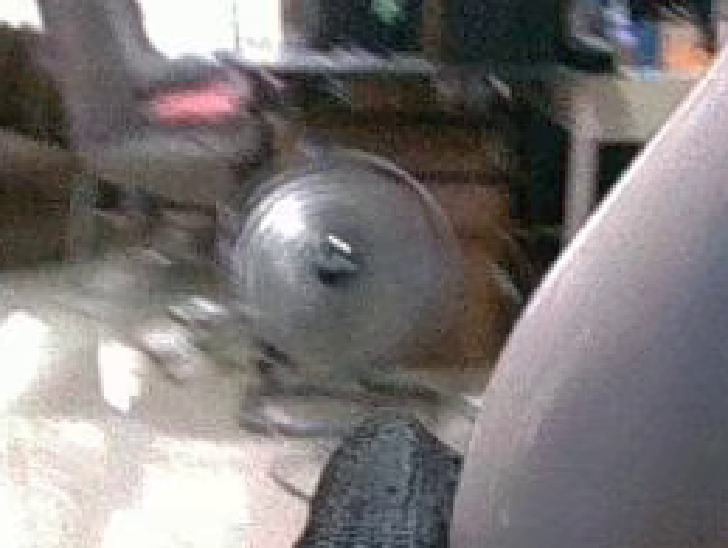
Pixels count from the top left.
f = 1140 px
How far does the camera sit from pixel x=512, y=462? 0.069 m from the camera.
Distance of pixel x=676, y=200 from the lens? Roughly 0.065 m.
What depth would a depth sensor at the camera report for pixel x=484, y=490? Approximately 0.072 m.
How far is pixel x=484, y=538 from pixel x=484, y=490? That's roughly 0.003 m.
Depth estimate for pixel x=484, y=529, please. Close to 0.071 m.
